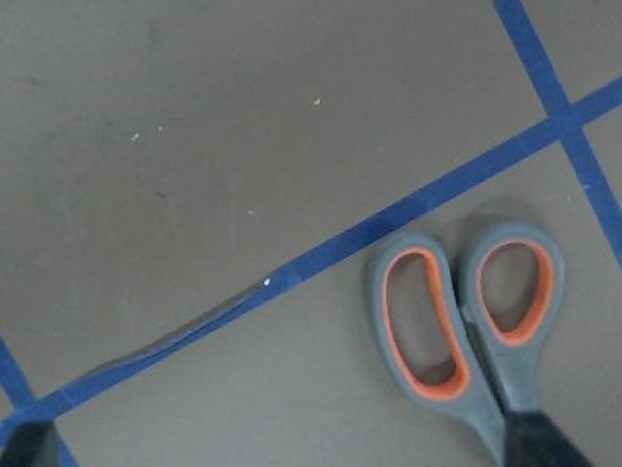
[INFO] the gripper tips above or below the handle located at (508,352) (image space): below
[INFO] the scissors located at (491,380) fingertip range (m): 0.164
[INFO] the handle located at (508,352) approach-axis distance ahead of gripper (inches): 4.8
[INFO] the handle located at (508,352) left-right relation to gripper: right
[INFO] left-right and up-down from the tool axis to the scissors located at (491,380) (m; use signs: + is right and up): [0.094, -0.041]
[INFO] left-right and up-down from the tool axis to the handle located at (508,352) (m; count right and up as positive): [0.098, -0.027]
